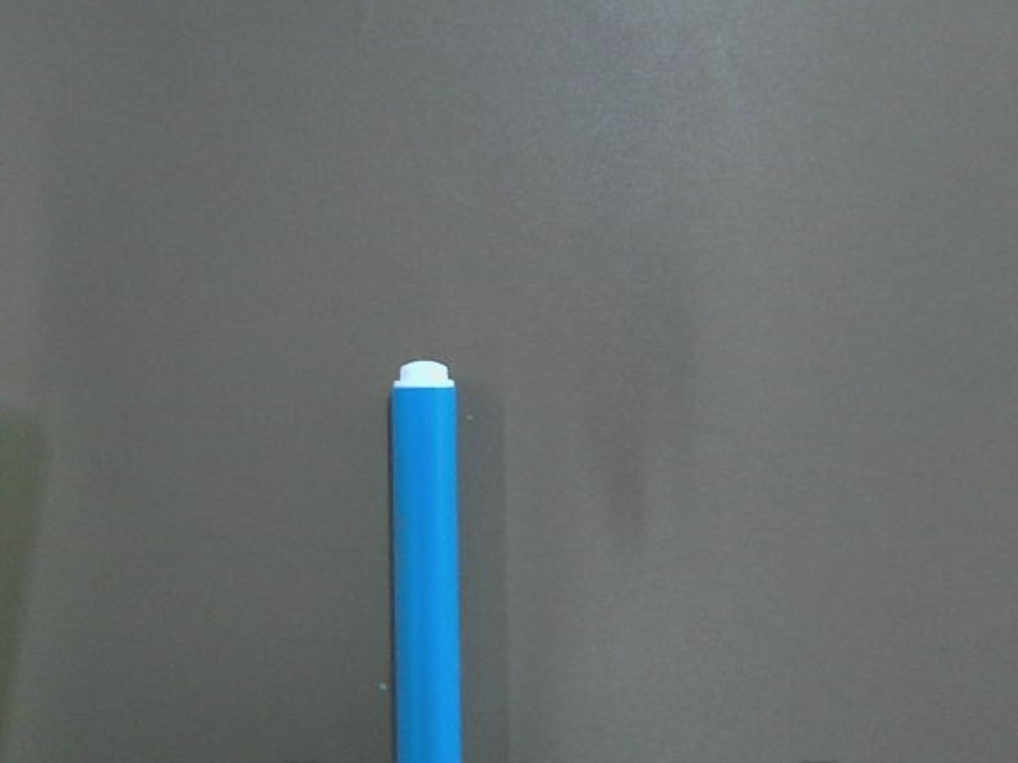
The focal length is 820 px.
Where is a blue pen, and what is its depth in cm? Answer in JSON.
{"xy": [424, 395], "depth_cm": 18.7}
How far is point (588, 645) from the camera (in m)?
0.20
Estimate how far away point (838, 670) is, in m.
0.20
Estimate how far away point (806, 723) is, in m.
0.20
